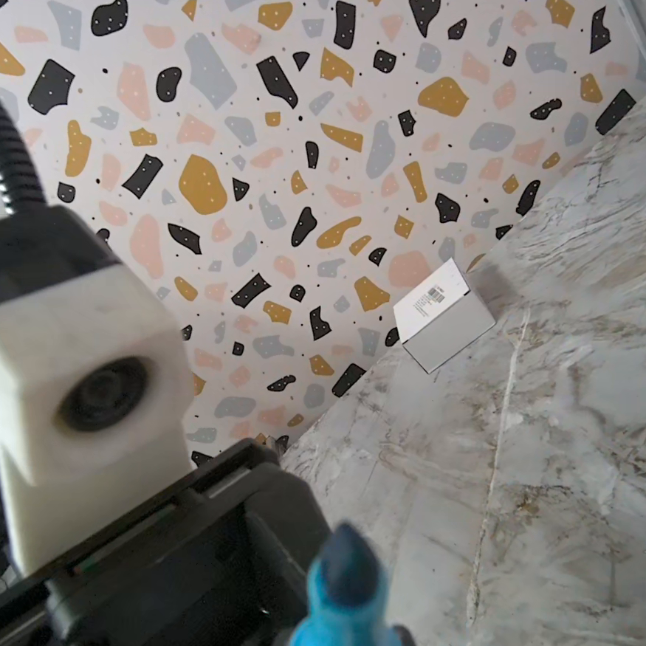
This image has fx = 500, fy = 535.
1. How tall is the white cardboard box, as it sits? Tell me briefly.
The white cardboard box rises 5.1 cm from the table.
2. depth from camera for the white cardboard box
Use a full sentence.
The white cardboard box lies at roughly 52.8 cm from the camera.
